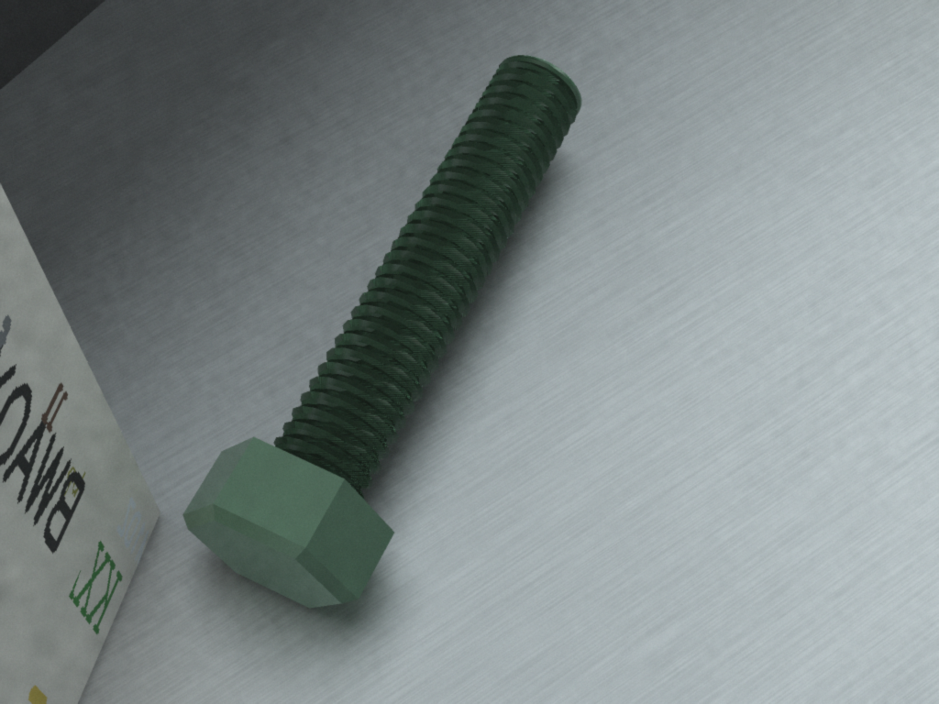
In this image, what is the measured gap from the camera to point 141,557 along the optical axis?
0.291 meters

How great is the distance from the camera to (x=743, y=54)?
13.61 inches

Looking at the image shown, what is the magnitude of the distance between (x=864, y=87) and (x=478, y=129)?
9.4 cm

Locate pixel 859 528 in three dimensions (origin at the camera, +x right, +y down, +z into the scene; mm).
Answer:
(75, 34, 294)

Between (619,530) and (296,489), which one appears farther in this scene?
(619,530)

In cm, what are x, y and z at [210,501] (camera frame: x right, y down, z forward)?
(-4.5, 2.6, 26.6)

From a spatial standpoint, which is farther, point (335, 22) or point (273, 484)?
point (335, 22)

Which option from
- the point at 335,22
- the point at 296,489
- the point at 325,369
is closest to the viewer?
the point at 296,489

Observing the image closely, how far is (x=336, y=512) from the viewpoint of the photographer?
0.264 meters

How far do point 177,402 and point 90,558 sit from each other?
5.0 cm

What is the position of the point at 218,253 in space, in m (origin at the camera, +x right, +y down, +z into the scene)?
(-0.052, -0.021, 0.322)

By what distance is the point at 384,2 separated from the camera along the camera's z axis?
352 mm

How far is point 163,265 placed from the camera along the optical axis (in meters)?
0.320

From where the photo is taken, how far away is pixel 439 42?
347mm

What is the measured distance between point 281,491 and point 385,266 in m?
0.054

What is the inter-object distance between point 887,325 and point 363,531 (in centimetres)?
11.9

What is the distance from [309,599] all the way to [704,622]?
7.3cm

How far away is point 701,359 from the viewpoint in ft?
1.019

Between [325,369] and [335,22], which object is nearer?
[325,369]

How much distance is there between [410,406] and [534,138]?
0.200 ft

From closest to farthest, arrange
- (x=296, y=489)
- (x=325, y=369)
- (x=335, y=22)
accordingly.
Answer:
(x=296, y=489), (x=325, y=369), (x=335, y=22)

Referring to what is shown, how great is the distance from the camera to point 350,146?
334 mm

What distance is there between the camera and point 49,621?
25.3cm
